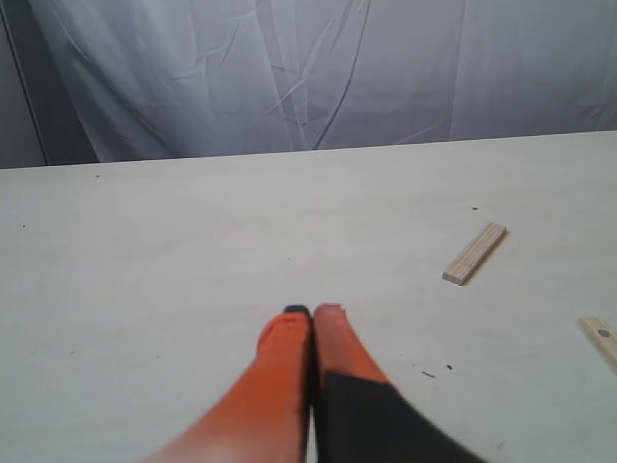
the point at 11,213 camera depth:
559 mm.
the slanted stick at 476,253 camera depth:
480 mm.
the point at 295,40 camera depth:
752 mm.
